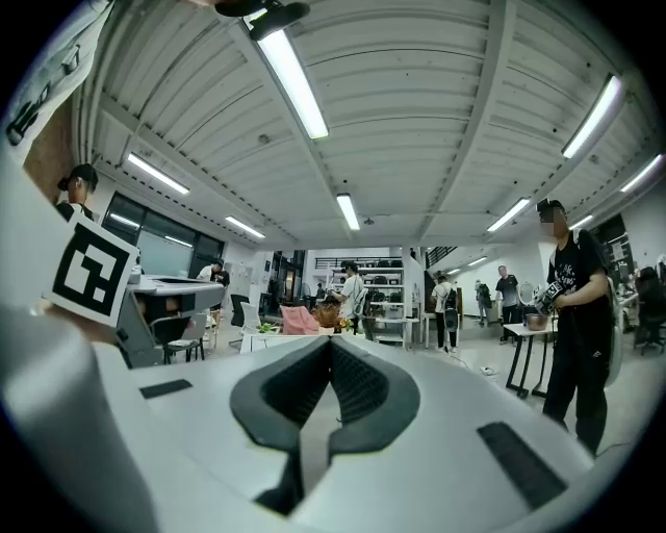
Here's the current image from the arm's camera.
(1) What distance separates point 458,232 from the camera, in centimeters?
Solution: 358.2 cm
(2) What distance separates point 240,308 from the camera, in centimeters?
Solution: 252.9 cm
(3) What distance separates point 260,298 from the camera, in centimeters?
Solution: 522.3 cm
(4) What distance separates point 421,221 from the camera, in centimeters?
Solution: 333.2 cm
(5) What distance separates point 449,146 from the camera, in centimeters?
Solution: 143.8 cm
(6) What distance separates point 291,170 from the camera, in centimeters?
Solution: 215.8 cm
